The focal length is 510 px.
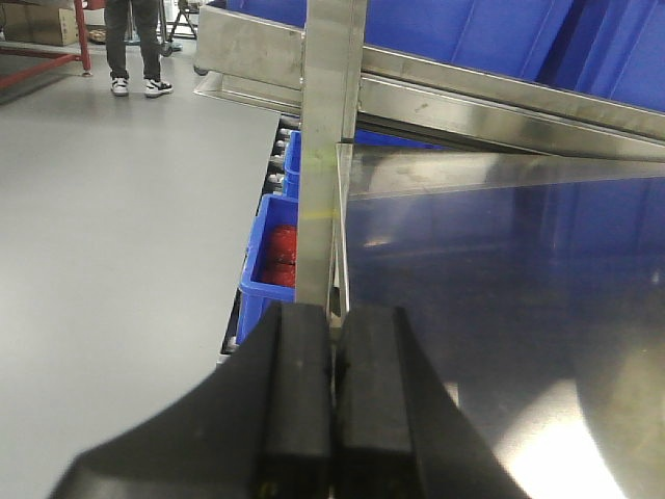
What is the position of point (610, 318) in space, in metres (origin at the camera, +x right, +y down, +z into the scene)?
(0.192, 0.060, 0.341)

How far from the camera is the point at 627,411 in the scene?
0.270 m

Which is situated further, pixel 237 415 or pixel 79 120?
pixel 79 120

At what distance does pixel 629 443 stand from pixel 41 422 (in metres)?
1.158

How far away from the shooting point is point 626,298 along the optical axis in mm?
363

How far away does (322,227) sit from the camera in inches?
26.04

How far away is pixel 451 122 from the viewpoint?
607 millimetres

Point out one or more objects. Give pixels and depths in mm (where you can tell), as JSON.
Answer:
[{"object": "post", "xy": [330, 125], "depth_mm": 594}, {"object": "standing person", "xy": [150, 44]}, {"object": "small blue box", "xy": [272, 255]}]

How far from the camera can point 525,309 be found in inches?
13.12

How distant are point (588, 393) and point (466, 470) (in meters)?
0.250

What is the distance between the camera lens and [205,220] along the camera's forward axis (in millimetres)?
1796

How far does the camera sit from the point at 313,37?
0.549 m

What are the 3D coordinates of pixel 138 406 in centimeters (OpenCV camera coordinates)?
(-40.3, 40.2, 116.3)

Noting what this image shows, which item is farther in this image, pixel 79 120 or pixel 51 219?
pixel 79 120

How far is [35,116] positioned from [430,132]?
2592 mm

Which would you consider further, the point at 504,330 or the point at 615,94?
the point at 615,94

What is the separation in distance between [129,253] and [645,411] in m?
1.516

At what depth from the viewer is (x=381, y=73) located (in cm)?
61.4
